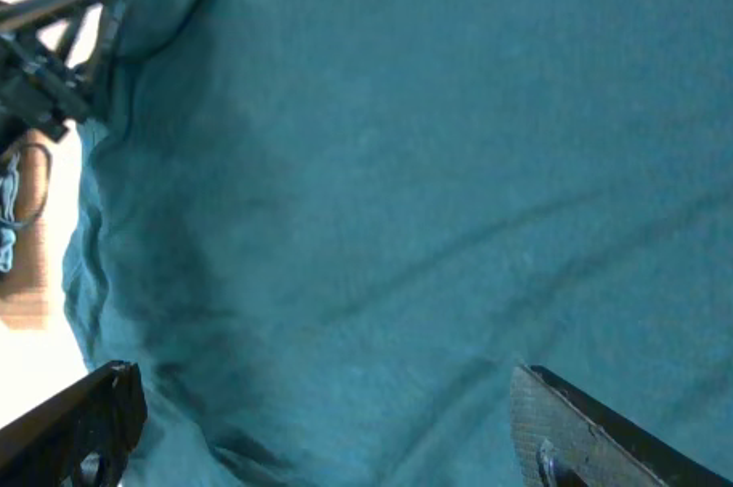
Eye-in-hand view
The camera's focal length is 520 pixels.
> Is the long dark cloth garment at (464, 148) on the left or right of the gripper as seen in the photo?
Right
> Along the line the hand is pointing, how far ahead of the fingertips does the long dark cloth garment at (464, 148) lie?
0.181 meters
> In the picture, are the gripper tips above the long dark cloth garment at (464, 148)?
No
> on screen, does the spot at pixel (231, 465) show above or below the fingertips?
Below
